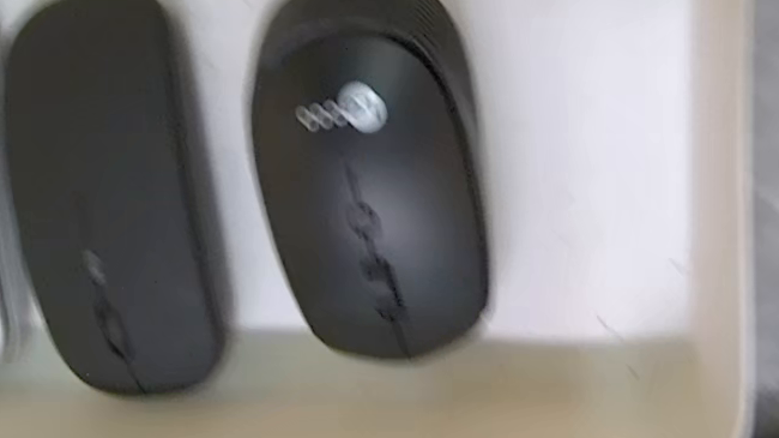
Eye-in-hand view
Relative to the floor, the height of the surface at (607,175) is 0.0 cm.
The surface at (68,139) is 2.3 cm above the floor.
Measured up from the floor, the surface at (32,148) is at 2.3 cm.
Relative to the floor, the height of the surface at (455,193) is 2.7 cm.
